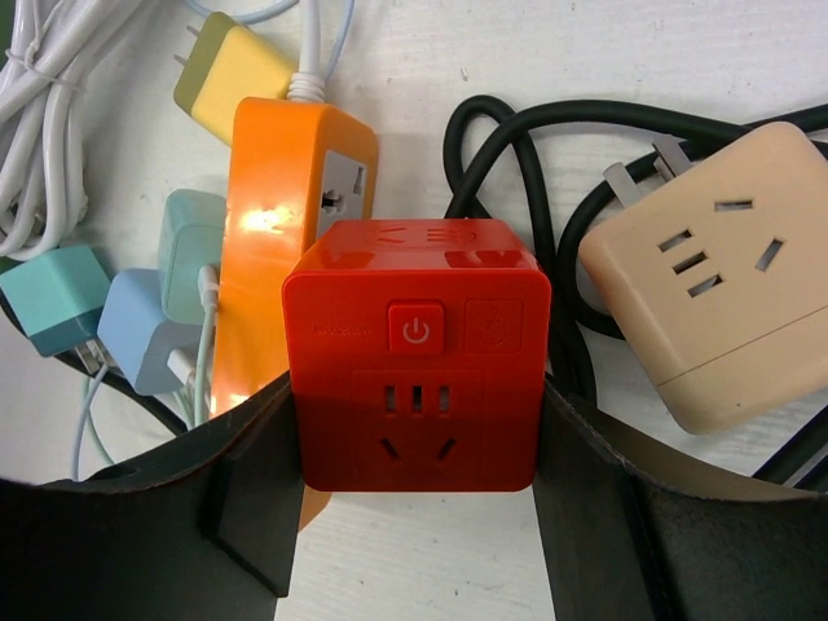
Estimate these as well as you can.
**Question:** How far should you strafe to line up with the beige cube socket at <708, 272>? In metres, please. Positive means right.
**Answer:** 0.068

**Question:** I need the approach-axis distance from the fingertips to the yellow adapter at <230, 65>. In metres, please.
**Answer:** 0.115

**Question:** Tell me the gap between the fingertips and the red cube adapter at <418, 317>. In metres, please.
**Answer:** 0.044

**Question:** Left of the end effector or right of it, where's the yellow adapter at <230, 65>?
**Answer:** left

